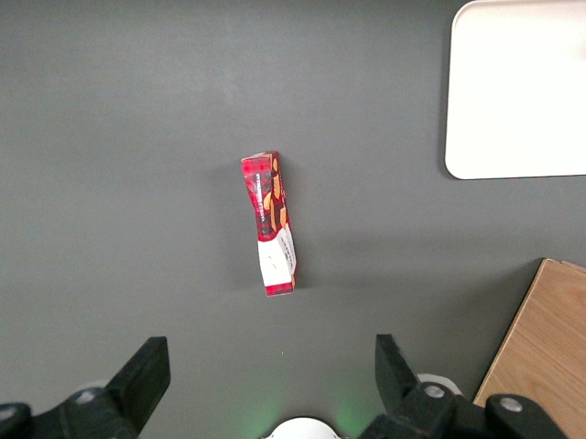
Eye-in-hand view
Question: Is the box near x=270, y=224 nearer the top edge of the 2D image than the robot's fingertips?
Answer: Yep.

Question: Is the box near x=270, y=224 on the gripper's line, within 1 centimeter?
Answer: Nope.

